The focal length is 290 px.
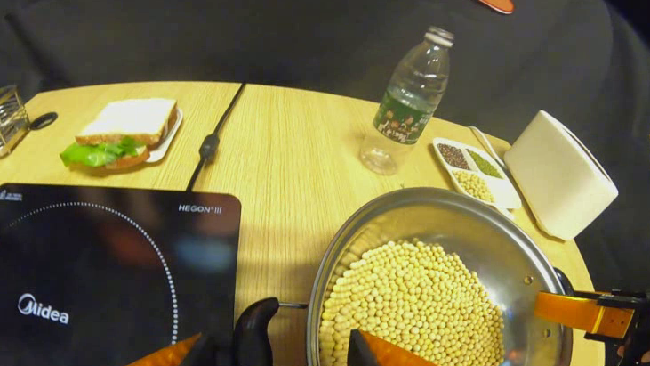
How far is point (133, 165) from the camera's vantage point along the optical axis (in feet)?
0.871

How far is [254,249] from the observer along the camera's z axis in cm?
24.0

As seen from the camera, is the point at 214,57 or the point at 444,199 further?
the point at 214,57

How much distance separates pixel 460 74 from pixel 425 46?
0.335m

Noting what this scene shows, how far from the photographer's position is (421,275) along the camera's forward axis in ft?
0.802

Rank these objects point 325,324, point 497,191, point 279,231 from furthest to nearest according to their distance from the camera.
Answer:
point 497,191 → point 279,231 → point 325,324

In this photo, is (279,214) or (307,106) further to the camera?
(307,106)

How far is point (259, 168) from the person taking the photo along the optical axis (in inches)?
12.75

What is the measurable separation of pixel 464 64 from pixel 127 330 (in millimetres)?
718

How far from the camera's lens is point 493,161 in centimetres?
48.9

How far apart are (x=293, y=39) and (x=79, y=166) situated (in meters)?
0.436

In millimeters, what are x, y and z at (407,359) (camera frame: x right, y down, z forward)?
(44, 91, 106)

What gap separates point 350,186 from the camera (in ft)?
1.116

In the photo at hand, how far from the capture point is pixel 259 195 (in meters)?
0.292

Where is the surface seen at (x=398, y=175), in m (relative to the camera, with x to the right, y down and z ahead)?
(0.102, -0.013, 0.382)

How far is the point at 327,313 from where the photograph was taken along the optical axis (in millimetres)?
192

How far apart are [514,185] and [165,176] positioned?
586mm

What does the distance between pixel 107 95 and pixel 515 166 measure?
79.3cm

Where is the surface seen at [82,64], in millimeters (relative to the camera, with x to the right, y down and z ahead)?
(-444, -291, 356)

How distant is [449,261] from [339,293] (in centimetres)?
13.1

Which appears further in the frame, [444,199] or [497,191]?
[497,191]

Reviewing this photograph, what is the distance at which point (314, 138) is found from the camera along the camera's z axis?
15.82 inches

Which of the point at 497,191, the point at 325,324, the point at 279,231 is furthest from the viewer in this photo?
the point at 497,191
